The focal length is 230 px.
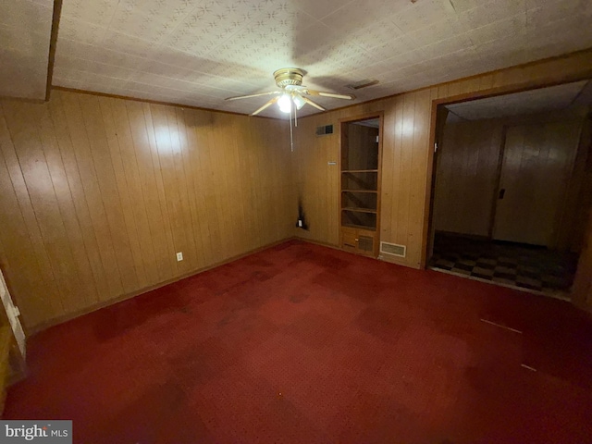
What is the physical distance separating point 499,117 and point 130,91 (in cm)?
557

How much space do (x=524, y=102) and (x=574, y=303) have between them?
2650 mm

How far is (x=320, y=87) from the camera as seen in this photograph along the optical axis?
104 inches

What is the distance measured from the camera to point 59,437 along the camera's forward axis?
1310 mm

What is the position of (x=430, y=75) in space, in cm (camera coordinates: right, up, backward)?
(140, 153, -239)

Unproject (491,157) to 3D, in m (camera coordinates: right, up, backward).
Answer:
(3.61, 1.19, -4.23)

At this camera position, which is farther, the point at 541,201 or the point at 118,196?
the point at 541,201

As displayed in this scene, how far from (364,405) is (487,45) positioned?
9.03ft

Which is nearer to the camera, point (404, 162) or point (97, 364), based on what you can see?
point (97, 364)

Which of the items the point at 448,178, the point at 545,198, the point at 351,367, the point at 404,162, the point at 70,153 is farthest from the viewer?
the point at 448,178

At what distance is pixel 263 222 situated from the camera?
419cm

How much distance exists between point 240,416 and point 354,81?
10.1 feet

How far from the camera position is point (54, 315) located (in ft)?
7.67

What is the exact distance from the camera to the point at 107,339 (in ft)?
6.91

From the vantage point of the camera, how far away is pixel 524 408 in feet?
4.41

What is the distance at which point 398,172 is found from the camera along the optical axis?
320cm

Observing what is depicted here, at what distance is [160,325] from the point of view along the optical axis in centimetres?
227

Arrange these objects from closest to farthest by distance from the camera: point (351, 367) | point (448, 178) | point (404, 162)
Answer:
point (351, 367), point (404, 162), point (448, 178)

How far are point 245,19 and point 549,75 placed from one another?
8.86ft

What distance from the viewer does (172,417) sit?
138 centimetres

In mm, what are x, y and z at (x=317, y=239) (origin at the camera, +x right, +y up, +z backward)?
(420, -331, -4434)

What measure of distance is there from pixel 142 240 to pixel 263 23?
2.64 metres

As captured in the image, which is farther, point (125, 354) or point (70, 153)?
point (70, 153)
